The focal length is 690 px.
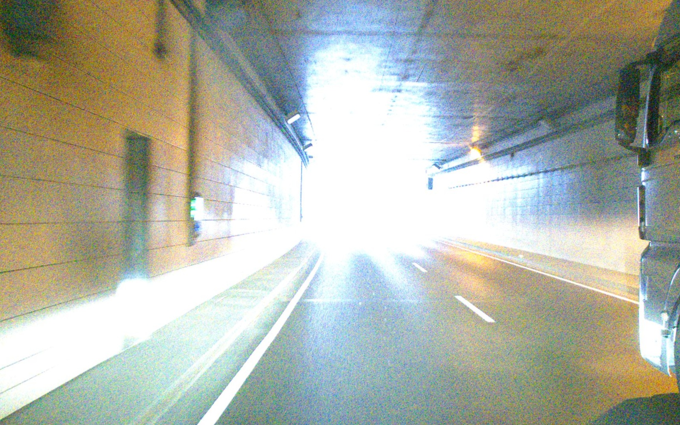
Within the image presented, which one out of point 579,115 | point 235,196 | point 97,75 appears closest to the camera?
point 97,75

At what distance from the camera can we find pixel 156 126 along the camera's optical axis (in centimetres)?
799

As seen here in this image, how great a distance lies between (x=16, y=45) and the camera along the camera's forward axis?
475cm

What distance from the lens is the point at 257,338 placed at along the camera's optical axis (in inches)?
340

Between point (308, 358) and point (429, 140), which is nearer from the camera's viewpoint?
point (308, 358)

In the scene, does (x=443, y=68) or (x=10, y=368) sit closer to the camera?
(x=10, y=368)

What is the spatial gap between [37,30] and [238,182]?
860cm

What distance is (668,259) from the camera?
5.50m

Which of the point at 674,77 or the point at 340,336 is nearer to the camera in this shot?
the point at 674,77

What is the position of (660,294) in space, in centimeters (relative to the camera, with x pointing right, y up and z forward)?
(267, -66, 566)

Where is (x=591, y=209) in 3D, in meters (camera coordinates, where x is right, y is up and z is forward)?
(6.99, 0.08, 18.93)

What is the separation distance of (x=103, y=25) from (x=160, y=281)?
10.5 ft

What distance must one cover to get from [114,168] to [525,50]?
9.56m

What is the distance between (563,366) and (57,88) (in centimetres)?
527

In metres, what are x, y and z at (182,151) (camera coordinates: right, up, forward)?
(-2.08, 0.76, 9.24)

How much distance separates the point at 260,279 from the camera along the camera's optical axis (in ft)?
47.8

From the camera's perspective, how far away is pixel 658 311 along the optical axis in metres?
5.71

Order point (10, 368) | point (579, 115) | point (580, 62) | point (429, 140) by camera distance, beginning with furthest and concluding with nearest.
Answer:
point (429, 140)
point (579, 115)
point (580, 62)
point (10, 368)

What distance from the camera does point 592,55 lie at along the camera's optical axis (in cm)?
1399

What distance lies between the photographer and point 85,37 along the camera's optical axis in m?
5.33

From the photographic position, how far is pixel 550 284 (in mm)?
15151

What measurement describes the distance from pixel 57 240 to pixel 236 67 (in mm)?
8040

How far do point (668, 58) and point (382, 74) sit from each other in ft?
35.4
